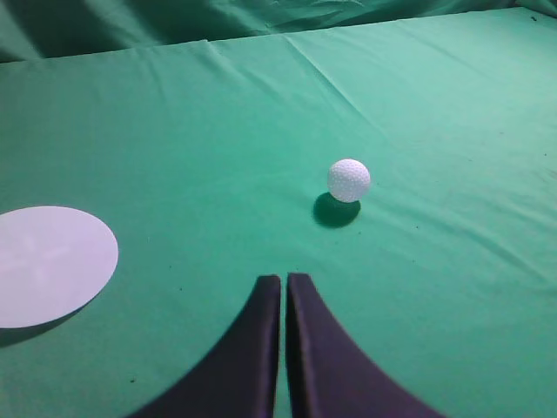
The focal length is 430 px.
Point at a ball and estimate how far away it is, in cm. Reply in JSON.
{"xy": [349, 183], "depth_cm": 37.6}
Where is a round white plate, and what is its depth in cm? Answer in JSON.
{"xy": [58, 252], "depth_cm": 33.6}
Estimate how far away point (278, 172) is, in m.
0.433
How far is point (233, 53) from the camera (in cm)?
65.2
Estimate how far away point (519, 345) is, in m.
0.295
